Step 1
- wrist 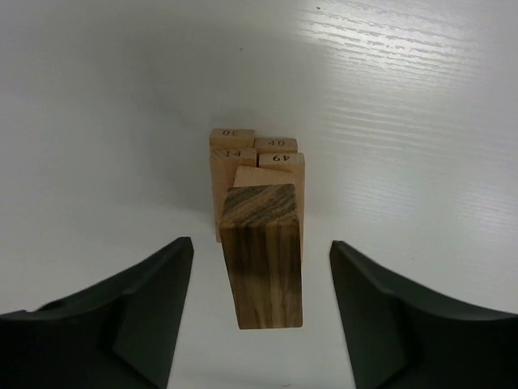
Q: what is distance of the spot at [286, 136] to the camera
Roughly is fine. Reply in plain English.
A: Somewhere near 19 centimeters.
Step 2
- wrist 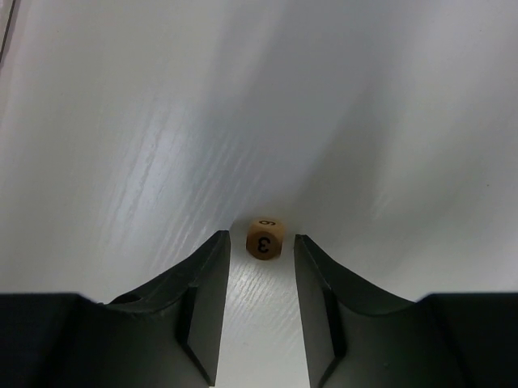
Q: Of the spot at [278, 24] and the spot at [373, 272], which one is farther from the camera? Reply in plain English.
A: Farther: the spot at [373, 272]
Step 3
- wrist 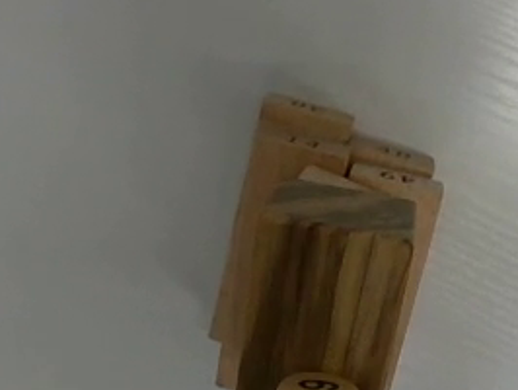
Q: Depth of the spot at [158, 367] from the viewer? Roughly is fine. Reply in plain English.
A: 26 centimeters or so.
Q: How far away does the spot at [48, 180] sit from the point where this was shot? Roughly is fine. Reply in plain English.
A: Estimated at 25 centimeters.
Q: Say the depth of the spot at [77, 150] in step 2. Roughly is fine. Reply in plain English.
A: 15 centimeters.
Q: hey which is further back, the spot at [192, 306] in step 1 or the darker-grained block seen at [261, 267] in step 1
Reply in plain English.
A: The spot at [192, 306] in step 1 lies farther out.
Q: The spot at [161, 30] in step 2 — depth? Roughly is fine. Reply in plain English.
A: That's 13 centimeters.
